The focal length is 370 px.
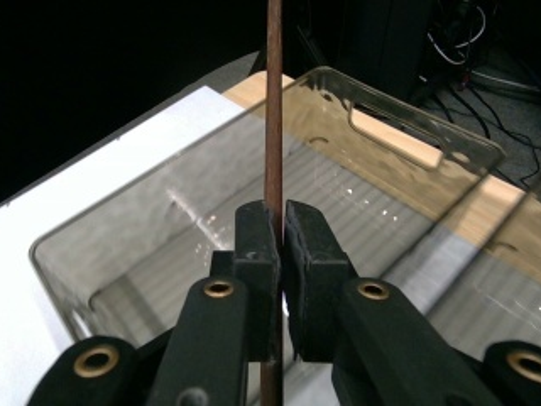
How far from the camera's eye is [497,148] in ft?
0.782

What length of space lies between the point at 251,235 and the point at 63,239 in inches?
7.49

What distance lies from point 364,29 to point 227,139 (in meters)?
1.131

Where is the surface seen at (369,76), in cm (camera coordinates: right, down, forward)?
(34.3, -44.2, 132.2)

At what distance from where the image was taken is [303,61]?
4.473ft

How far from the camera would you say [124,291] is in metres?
0.270

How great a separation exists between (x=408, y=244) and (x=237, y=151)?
0.150 m

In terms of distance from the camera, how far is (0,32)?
0.428 metres

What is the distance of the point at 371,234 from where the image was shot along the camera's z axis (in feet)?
0.960

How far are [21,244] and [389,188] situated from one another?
32.2 cm

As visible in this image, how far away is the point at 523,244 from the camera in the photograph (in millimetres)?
270

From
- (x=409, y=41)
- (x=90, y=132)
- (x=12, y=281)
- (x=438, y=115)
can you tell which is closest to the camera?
(x=12, y=281)

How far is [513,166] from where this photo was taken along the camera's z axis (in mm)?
1207

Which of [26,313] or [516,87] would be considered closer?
[26,313]

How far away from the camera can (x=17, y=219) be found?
1.056 ft

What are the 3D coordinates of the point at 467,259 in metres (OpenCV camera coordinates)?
(0.140, 0.041, 0.275)

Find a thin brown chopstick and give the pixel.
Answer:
[273,102]

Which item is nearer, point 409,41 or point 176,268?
point 176,268
